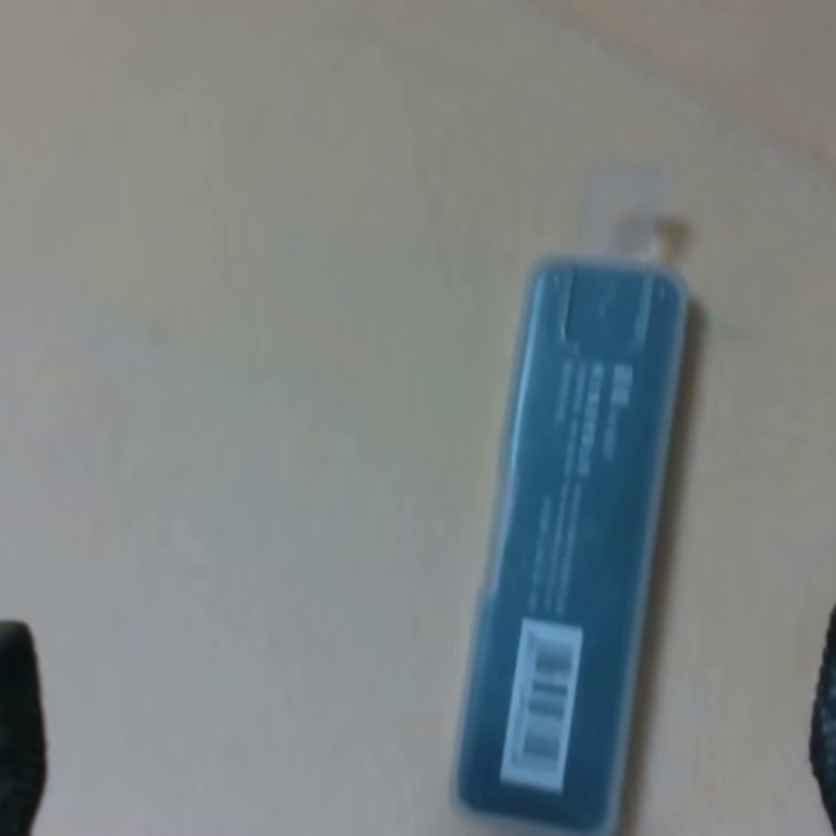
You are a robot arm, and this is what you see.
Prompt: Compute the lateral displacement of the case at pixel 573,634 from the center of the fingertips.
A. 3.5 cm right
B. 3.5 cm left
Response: A. 3.5 cm right

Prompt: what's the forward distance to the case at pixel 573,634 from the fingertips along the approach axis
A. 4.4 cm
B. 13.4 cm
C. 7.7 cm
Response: C. 7.7 cm

